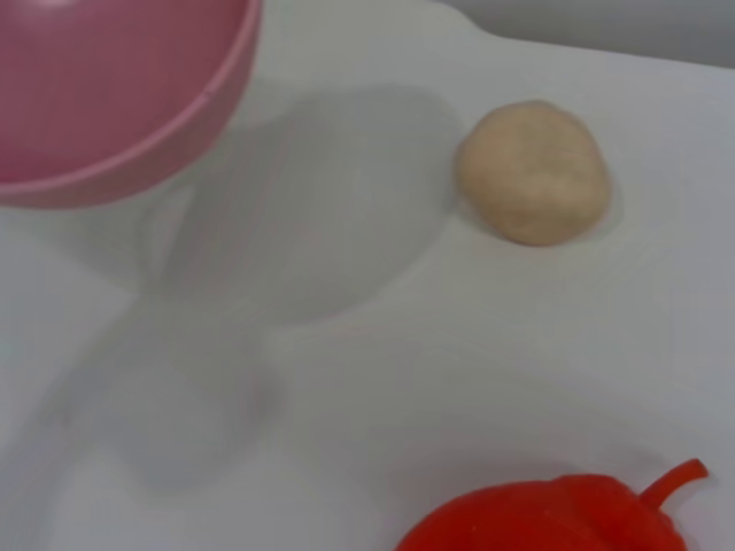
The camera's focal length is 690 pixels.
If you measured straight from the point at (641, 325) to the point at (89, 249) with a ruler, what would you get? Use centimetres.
25 centimetres

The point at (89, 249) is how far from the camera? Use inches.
13 inches

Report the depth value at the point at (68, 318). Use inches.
12 inches

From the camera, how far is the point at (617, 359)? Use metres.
0.26 metres

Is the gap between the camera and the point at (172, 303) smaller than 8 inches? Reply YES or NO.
NO

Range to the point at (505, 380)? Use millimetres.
262 millimetres

